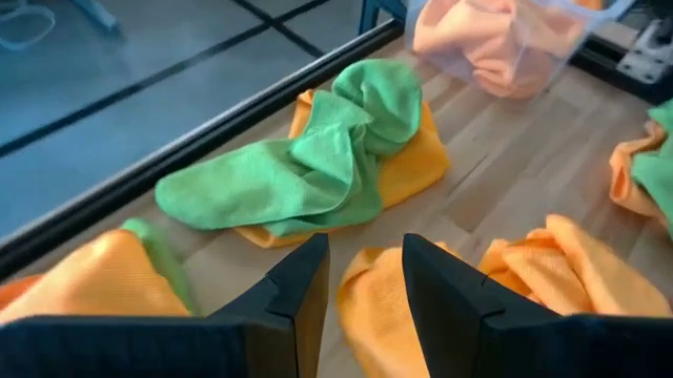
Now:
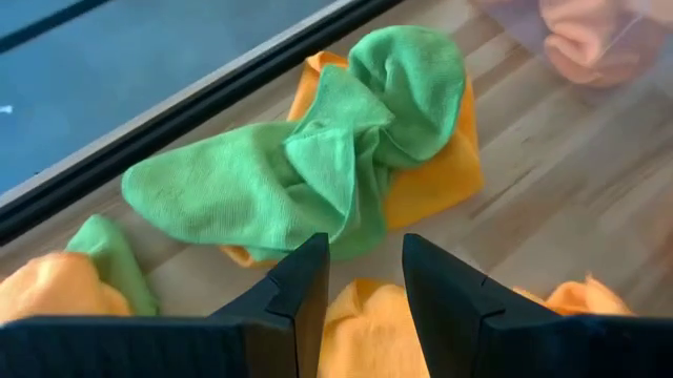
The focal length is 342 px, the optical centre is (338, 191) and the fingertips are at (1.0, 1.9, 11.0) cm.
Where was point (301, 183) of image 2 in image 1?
[309, 172]
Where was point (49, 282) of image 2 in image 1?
[105, 253]
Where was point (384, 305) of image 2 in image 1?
[392, 258]
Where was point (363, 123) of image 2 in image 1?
[352, 123]
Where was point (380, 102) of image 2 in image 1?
[361, 109]
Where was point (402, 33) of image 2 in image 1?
[370, 63]
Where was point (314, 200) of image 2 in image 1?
[322, 178]
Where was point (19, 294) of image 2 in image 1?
[78, 265]
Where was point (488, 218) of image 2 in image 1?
[460, 195]
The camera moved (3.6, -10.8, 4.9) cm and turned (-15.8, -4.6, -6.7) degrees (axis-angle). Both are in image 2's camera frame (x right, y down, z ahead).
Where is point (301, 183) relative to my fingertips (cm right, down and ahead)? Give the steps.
Match in image 1: (309, 172)
Lens distortion: small
With the camera's turn undone = (309, 172) rotated by (15.8, 4.6, 6.7) degrees = (344, 72)
Shift in y = 72 - 183 = -111 px
Pixels from centre = 72 - 191 = -119 px
Depth = (focal length * move down - pixels from centre * move ahead) / shift = (342 * (-10.8) - (-119) * 4.9) / (-111) = (-3693.6 - (-583.1)) / (-111) = -3110.5 / (-111) = 28.0 cm
Right of the camera = (x - centre x) * depth / focal length = (301 - 338) * 28.0 / 342 = -3.0 cm
Down from the camera = (y - centre y) * depth / focal length = (183 - 191) * 28.0 / 342 = -0.7 cm
From the fingertips = (right, down, depth) - fingertips = (-3.0, -0.7, 28.0) - (1.0, 1.9, 11.0) = (-4.0, -2.6, 17.0) cm
Between the fingers? no
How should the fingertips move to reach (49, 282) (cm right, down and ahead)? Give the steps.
Match in image 1: (105, 253)
Lens distortion: small
With the camera's turn undone = (105, 253) rotated by (15.8, 4.6, 6.7) degrees = (143, 133)
Shift in y = 133 - 282 = -149 px
Pixels from centre = 133 - 191 = -58 px
Depth = (focal length * move down - pixels from centre * move ahead) / shift = (342 * (-10.8) - (-58) * 4.9) / (-149) = (-3693.6 - (-284.2)) / (-149) = -3409.4 / (-149) = 22.9 cm
Right of the camera ≈ -19.6 cm
Down from the camera ≈ 6.2 cm
From the fingertips = (right, down, depth) - fingertips = (-19.6, 6.2, 22.9) - (1.0, 1.9, 11.0) = (-20.6, 4.3, 11.9) cm
Between the fingers? no
